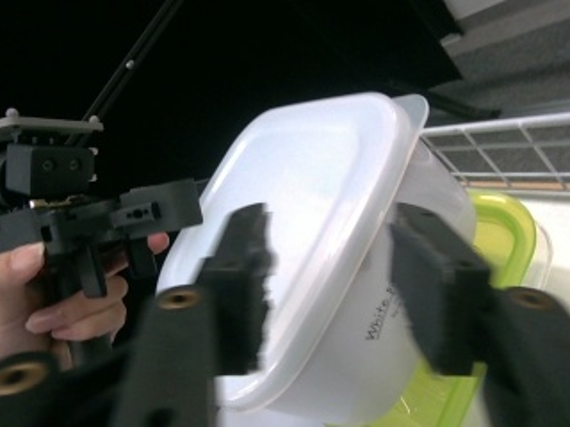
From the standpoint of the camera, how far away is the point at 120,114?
102.2 centimetres

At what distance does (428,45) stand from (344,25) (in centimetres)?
28.7

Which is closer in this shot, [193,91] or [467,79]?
[193,91]

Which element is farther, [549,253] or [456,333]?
[549,253]

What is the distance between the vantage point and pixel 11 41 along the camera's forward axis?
0.930 metres

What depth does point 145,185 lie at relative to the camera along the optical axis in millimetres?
1084

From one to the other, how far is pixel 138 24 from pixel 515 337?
1.193 metres

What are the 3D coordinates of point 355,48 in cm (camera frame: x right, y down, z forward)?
(24.8, -57.9, 134.8)

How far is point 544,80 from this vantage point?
111.7 centimetres

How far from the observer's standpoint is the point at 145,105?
1.049 metres

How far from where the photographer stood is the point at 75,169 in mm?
259

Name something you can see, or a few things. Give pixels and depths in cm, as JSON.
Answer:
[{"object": "green-rimmed container", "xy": [497, 232], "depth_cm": 14.3}]

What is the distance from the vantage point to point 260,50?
3.919 ft

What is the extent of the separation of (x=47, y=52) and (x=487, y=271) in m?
1.157

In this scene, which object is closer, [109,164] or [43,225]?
[43,225]

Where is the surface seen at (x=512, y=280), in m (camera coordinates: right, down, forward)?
(0.076, 0.022, 0.127)

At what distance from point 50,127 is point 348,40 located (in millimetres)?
1252

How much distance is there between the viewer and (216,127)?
1164 mm
